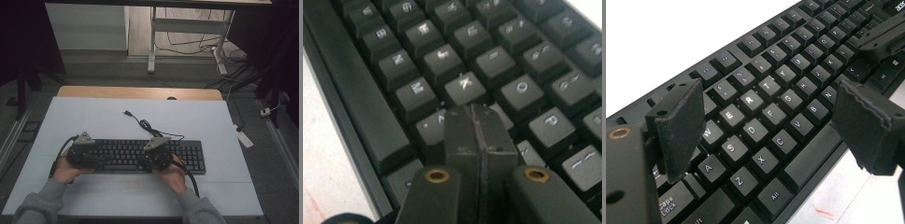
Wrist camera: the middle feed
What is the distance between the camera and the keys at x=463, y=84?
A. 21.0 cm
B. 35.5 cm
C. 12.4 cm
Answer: C. 12.4 cm
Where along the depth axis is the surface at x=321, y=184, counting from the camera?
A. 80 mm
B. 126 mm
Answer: B. 126 mm
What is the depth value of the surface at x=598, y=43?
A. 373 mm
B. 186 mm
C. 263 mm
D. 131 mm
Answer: D. 131 mm
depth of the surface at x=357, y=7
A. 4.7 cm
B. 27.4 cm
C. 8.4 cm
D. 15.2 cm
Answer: D. 15.2 cm
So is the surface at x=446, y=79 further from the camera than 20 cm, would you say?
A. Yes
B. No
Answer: B. No
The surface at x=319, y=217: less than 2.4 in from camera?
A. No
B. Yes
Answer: A. No
